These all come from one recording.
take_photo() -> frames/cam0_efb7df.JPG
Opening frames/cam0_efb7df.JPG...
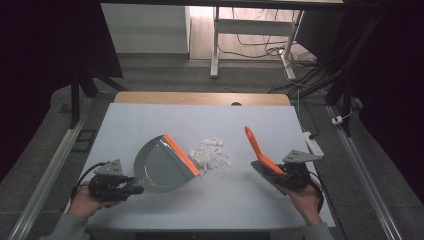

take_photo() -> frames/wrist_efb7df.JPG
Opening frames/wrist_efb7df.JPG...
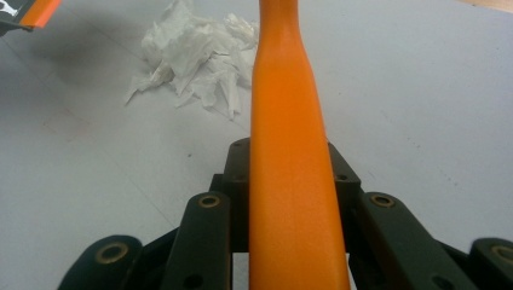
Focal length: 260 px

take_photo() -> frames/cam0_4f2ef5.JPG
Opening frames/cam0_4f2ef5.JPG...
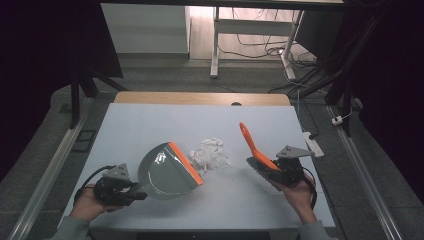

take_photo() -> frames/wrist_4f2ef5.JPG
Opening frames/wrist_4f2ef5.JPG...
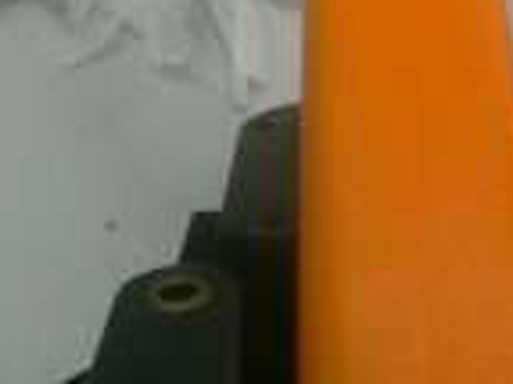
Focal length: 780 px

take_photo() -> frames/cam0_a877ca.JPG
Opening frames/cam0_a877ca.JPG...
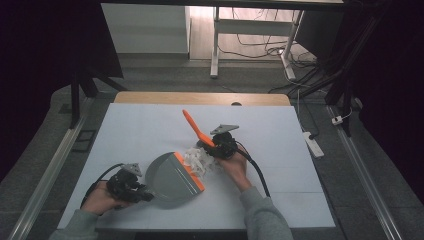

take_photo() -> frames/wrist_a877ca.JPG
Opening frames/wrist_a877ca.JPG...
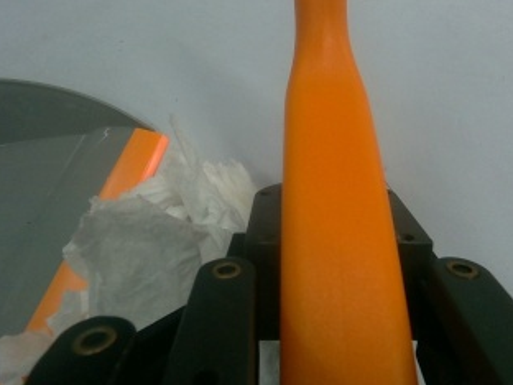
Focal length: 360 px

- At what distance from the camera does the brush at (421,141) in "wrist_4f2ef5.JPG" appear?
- 0.078 meters
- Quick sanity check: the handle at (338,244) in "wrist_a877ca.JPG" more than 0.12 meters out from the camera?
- no
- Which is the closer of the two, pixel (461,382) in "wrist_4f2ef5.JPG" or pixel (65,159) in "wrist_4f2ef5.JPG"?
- pixel (461,382) in "wrist_4f2ef5.JPG"
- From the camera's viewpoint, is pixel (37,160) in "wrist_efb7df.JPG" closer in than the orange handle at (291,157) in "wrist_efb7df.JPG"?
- no
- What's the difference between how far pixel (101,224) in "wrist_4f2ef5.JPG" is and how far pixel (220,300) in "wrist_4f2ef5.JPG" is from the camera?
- 0.130 meters
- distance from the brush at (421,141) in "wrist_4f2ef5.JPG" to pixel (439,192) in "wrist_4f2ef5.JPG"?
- 0.006 meters
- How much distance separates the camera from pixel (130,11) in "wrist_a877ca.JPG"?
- 0.254 meters
